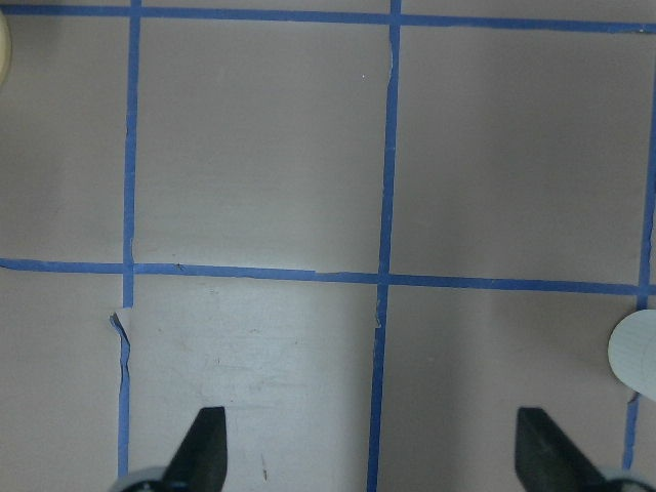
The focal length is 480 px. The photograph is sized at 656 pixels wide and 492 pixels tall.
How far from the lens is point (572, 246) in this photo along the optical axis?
43.8cm

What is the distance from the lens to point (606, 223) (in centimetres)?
43.7

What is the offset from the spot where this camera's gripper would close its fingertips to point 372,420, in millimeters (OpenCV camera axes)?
(27, 106, 289)

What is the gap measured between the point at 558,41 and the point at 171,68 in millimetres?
354

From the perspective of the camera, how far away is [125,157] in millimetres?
443

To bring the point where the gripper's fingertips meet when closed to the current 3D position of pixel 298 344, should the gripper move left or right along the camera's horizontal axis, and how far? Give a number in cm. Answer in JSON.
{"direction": "left", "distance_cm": 4.3}

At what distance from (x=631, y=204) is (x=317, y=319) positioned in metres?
0.308

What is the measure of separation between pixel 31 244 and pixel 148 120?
0.531 feet

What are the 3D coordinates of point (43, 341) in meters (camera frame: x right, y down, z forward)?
(-0.274, 0.090, 0.452)

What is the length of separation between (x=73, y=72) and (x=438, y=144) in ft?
1.130

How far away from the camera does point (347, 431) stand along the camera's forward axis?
45.1 centimetres

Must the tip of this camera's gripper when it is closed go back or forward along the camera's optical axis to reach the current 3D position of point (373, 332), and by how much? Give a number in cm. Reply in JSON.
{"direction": "forward", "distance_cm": 28.5}

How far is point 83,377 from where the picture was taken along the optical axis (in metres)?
0.453

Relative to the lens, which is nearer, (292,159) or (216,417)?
(216,417)

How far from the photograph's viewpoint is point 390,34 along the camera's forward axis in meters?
0.433

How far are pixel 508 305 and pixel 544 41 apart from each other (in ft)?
0.798

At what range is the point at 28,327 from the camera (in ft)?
1.483

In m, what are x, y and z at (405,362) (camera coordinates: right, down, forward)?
(0.070, 0.107, 0.447)

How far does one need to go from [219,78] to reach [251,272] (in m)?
0.181

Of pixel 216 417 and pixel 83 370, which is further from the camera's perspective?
pixel 83 370

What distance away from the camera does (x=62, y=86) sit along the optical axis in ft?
1.447

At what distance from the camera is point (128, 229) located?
44.6 cm

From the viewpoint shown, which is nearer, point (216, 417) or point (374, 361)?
point (216, 417)

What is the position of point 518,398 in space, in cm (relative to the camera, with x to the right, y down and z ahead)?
(17.6, 14.1, 44.6)

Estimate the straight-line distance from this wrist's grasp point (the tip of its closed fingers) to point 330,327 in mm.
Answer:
287
